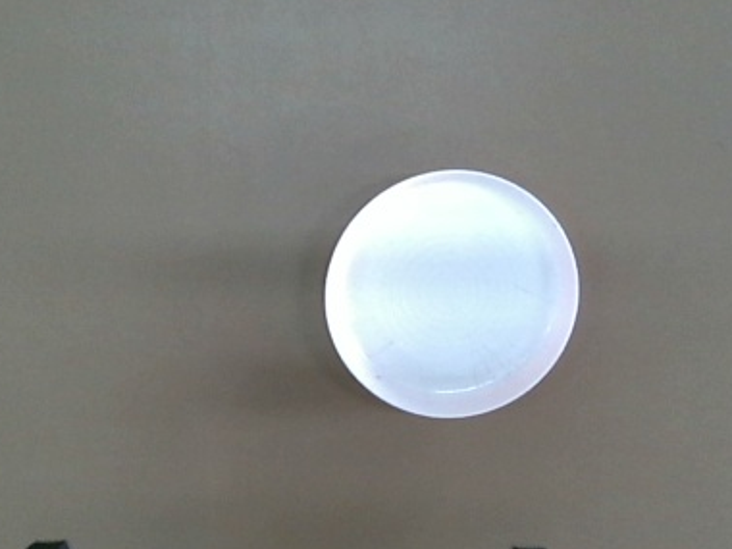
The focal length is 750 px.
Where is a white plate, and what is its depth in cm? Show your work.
Pixel: (449, 289)
Opposite edges: (326, 293), (576, 293)
Apparent size = 576 - 326 = 250 px
Real size ≈ 18.4 cm
Distance = focal length × real size / apparent size = 750 × 18.4 / 250 = 55.2 cm
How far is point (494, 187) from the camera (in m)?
0.532
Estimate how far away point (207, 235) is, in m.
0.551
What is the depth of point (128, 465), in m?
0.588
